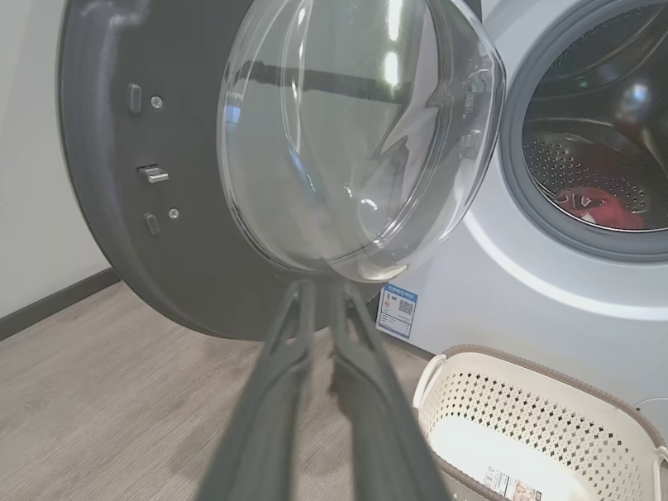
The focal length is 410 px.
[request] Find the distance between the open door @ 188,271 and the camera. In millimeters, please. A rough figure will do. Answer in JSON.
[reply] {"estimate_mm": 324}
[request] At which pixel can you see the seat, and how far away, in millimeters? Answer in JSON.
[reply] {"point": null, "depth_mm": null}
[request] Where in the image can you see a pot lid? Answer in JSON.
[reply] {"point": null}
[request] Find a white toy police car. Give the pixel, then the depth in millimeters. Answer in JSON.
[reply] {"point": null, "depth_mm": null}
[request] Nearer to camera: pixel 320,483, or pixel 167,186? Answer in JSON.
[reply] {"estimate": "pixel 167,186"}
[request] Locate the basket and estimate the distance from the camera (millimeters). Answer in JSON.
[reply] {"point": [527, 365], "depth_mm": 605}
